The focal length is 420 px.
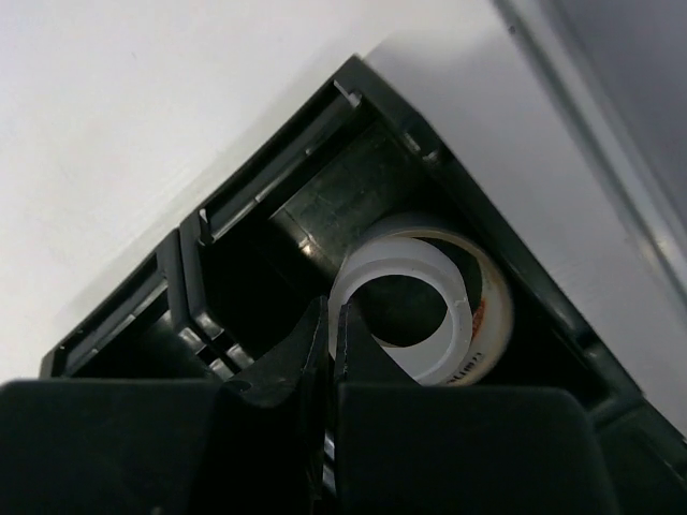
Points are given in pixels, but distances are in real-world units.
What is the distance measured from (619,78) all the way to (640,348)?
15.2cm

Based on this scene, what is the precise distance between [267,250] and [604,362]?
0.171m

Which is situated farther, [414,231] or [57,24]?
[57,24]

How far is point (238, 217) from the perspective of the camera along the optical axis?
0.648 ft

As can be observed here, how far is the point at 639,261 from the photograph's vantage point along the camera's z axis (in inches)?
9.10

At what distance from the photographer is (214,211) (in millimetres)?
203

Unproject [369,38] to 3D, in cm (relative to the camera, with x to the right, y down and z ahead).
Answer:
(0.9, -11.1, 21.4)

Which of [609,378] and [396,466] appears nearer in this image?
[396,466]

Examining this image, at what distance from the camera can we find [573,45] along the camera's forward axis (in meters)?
0.227

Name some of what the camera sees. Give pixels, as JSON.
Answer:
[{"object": "tape roll", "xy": [429, 311]}]

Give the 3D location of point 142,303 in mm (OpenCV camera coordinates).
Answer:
(-107, 25, 212)

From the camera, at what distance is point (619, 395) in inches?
6.40

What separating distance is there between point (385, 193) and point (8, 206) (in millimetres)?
228

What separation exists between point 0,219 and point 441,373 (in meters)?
0.274

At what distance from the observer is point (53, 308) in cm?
26.5

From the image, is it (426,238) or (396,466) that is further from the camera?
(426,238)

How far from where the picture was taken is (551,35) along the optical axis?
226mm

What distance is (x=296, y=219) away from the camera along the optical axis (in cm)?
23.6
